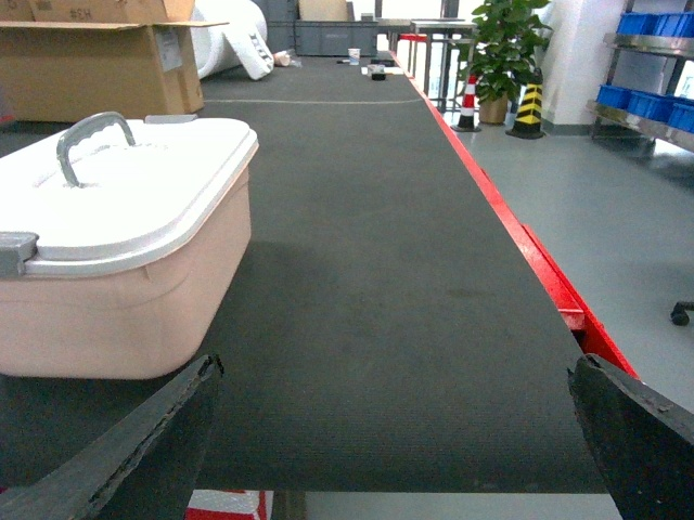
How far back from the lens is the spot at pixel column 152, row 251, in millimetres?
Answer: 289
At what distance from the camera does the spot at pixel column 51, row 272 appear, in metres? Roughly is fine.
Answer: 0.28
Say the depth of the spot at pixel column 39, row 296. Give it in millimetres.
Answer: 305
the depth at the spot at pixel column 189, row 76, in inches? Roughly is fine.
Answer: 51
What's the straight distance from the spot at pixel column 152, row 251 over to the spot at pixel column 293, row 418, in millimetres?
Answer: 173
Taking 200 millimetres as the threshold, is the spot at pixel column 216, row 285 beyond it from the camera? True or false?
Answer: true
